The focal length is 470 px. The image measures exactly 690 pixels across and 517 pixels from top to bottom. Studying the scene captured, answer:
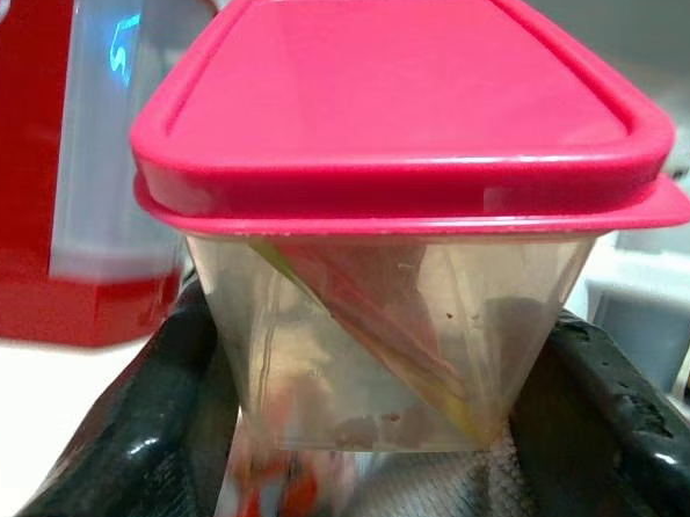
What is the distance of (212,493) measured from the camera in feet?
0.224

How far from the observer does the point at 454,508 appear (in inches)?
3.04

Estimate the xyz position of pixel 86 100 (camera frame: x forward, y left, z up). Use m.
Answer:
(0.302, 0.169, 0.103)

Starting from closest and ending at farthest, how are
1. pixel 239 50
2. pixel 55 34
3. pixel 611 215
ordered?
pixel 611 215 < pixel 239 50 < pixel 55 34

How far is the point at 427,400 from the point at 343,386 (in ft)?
0.043

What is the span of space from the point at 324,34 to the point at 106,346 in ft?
1.022

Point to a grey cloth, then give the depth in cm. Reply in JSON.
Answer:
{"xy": [428, 497], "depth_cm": 7.9}

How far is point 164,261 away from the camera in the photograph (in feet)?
1.177

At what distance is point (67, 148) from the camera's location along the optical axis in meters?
0.303

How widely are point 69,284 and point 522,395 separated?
1.054ft

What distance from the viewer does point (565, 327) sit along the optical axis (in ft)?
0.233

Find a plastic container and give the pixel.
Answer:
(393, 323)

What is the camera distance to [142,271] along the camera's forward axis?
341 millimetres

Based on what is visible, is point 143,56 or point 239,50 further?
point 143,56

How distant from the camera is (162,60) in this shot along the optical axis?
1.058 feet

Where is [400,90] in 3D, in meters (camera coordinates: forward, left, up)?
(0.065, -0.008, 0.023)

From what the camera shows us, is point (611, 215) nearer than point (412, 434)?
Yes

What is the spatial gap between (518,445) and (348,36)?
75 mm

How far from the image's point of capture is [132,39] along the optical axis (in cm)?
30.9
